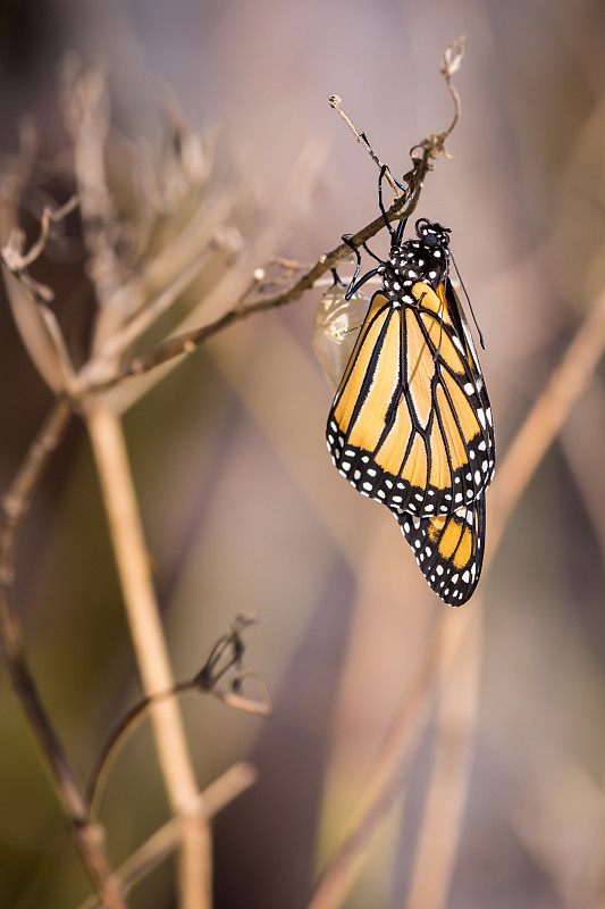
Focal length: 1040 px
- width across the monarch butterfly at (x=419, y=410): 2.6 centimeters.
- length of the monarch butterfly at (x=419, y=410): 6.9 centimeters.
- the empty chrysalis shell at (x=337, y=330) z distance from camera: 15.0 centimeters.
